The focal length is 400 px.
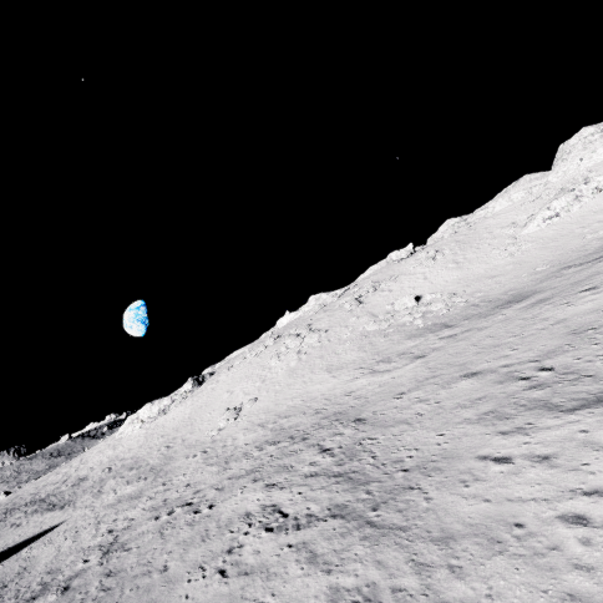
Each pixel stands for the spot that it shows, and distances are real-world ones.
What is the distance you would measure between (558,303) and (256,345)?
151ft

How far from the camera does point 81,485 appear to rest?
43.2 meters

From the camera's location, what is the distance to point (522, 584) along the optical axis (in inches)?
351

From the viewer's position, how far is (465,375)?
826 inches

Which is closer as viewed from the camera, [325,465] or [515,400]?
[515,400]

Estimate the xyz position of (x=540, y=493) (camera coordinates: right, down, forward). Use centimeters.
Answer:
(656, 524, 1104)

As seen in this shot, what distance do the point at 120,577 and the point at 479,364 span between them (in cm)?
1934

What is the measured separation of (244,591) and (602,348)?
53.3 ft

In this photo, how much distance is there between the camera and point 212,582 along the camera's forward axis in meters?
14.5

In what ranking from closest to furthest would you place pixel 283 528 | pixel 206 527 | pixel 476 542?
1. pixel 476 542
2. pixel 283 528
3. pixel 206 527

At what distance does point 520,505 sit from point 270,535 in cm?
894

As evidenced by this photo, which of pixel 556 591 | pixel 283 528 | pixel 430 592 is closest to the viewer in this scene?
pixel 556 591

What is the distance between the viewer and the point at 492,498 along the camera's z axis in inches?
463

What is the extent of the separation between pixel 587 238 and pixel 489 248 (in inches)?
458

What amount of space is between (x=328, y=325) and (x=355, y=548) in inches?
1444

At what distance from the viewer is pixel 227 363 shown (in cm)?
6350

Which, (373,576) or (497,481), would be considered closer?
(373,576)

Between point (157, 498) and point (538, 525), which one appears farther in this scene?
point (157, 498)

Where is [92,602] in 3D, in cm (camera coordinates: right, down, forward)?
(-809, 1169, 1729)

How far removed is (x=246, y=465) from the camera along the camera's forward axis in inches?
1011

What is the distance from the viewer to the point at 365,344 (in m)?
39.4

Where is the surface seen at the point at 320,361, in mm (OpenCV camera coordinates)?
(2076, 5967, 40901)

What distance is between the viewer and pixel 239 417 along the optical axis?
38.7 metres
